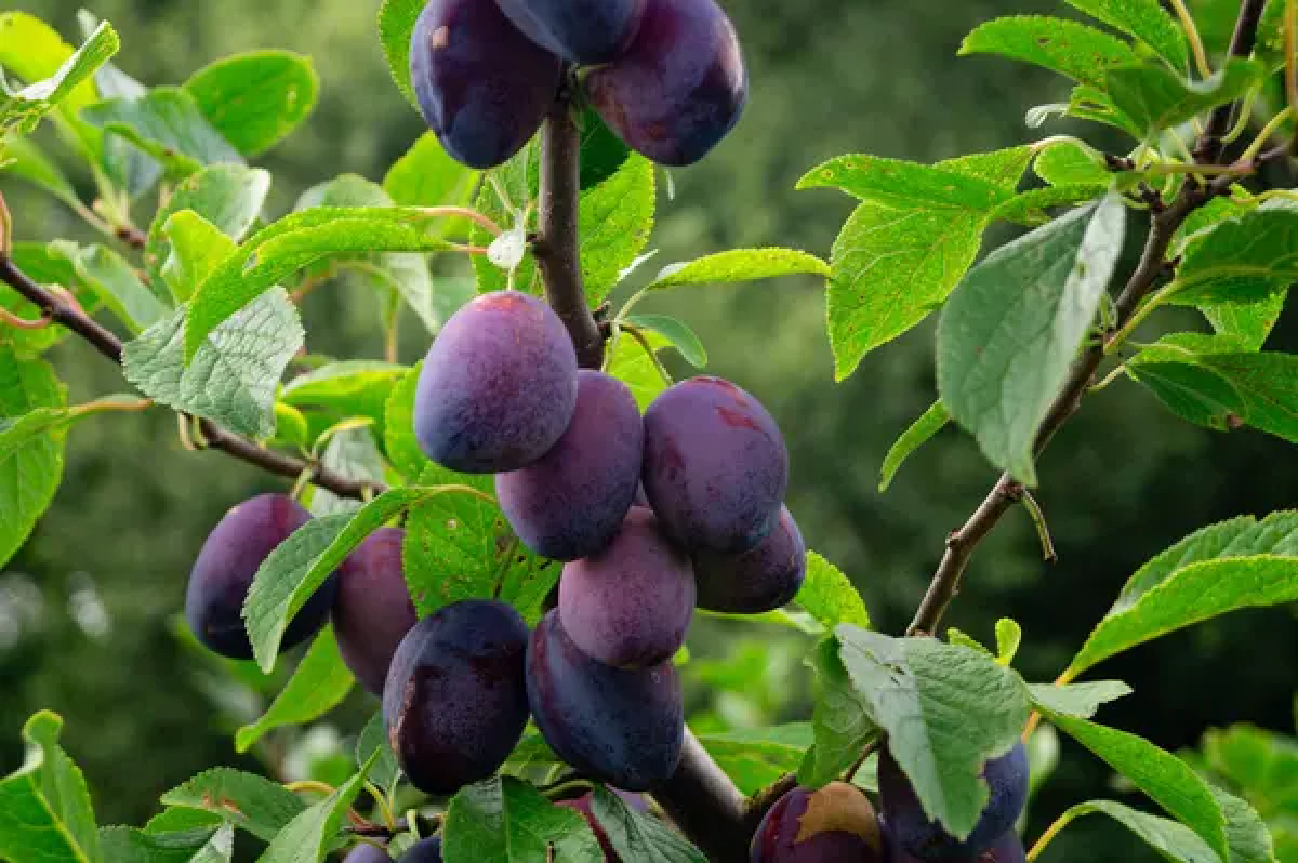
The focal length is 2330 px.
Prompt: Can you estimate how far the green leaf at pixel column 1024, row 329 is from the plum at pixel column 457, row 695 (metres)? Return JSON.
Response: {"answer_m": 0.157}

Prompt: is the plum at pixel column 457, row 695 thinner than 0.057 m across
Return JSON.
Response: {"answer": true}

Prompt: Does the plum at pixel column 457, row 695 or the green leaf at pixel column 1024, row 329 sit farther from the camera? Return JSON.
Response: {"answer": "plum"}

